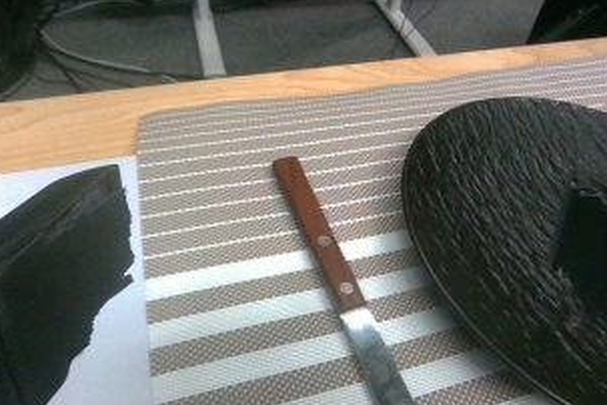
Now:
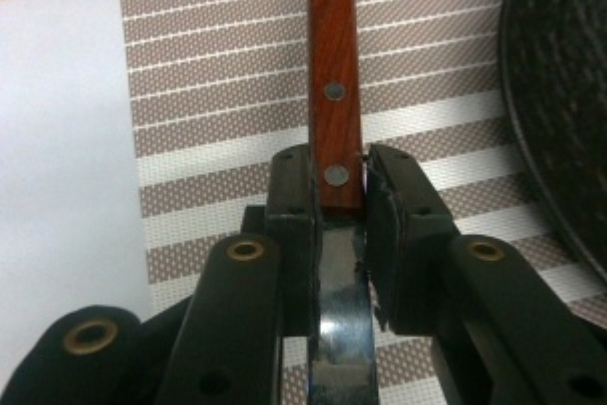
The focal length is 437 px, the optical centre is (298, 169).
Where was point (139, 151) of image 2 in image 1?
[147, 275]
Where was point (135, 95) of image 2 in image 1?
[146, 234]
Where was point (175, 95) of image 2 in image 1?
[177, 234]
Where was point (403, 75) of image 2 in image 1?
[343, 220]
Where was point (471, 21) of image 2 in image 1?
[381, 185]
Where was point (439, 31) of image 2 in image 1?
[364, 191]
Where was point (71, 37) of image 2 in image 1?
hidden
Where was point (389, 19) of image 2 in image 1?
[329, 184]
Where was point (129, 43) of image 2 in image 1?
[142, 198]
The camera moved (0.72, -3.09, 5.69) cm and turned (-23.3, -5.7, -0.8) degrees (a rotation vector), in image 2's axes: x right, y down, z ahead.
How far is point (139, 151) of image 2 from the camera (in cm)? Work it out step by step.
Match in image 1: (147, 275)
Lens distortion: small
Without the rotation = (147, 275) rotated by (23.3, 5.7, 0.8) degrees = (196, 92)
Parallax in y = 92 - 151 = -59 px
Pixels from centre = 92 - 169 = -77 px
Depth = (focal length · move down - pixels from centre · move ahead) / parallax = (437 · (-3.09) - (-77) · 5.69) / (-59) = (-1350.33 - (-438.13)) / (-59) = -912.2 / (-59) = 15.5 cm
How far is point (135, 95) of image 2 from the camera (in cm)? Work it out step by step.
Match in image 1: (146, 234)
Lens distortion: small
Without the rotation = (146, 234) rotated by (23.3, 5.7, 0.8) degrees = (191, 52)
Parallax in x = 191 - 135 = 56 px
Pixels from centre = 191 - 298 = -107 px
Depth = (focal length · move right - pixels from centre · move ahead) / parallax = (437 · 0.72 - (-107) · 5.69) / 56 = (314.64 - (-608.83)) / 56 = 923.47 / 56 = 16.5 cm
